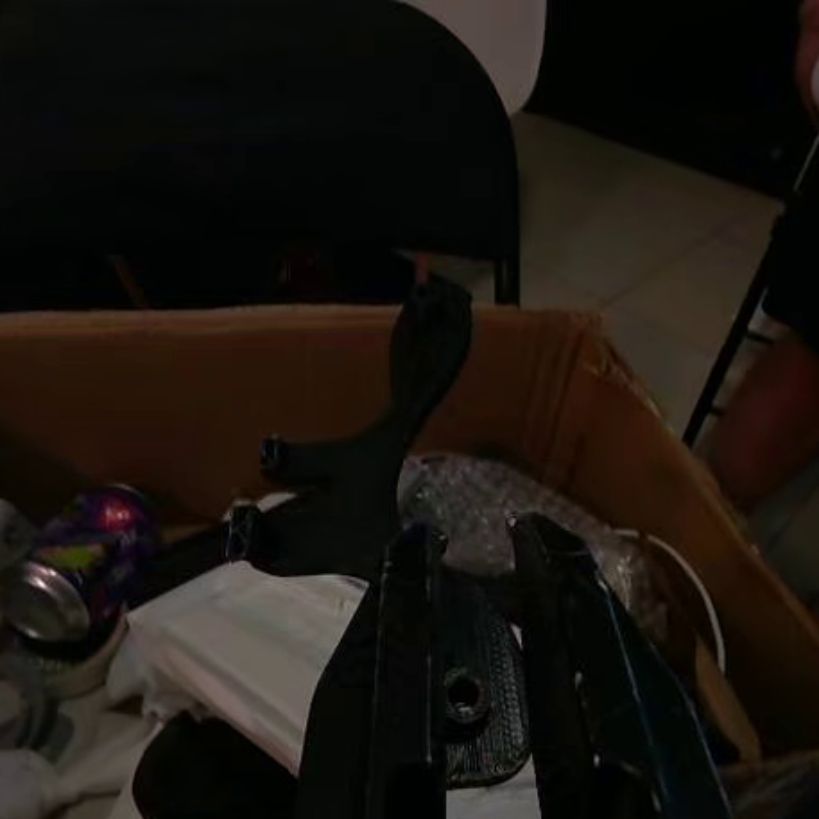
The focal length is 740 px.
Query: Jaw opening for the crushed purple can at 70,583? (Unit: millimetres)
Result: about 70 millimetres
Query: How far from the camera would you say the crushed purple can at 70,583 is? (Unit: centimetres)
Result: about 41.2 centimetres
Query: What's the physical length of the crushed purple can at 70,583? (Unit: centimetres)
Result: about 10.9 centimetres
